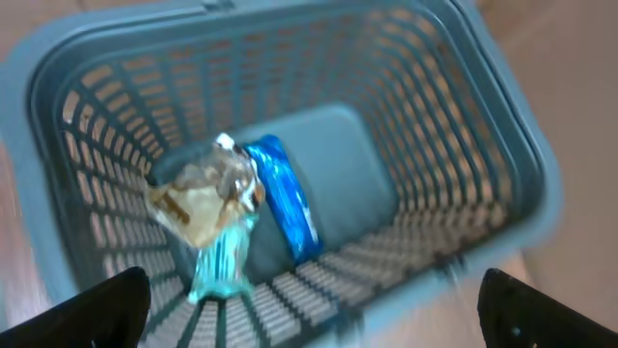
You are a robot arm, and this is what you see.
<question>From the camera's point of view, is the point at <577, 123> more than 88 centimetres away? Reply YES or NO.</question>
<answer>NO</answer>
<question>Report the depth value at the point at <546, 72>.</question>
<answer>52.0 centimetres, roughly.</answer>
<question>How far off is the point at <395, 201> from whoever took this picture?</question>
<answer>The camera is 53.1 centimetres from the point at <395, 201>.</answer>
